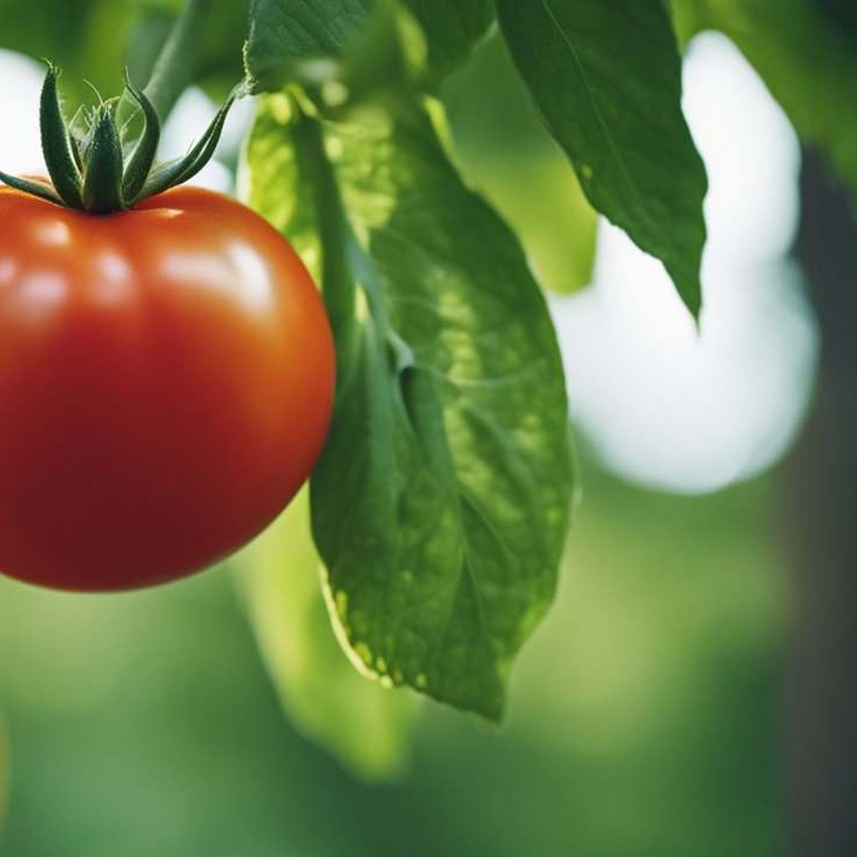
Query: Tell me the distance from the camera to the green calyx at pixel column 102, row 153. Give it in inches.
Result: 12.3 in
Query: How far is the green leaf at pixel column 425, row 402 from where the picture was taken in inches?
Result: 13.3 in
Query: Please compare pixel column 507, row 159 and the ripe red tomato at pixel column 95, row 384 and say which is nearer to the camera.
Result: the ripe red tomato at pixel column 95, row 384
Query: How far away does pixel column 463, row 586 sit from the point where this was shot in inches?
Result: 13.2 in
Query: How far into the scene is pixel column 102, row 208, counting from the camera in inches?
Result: 12.5 in
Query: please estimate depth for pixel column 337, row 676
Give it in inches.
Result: 18.7 in
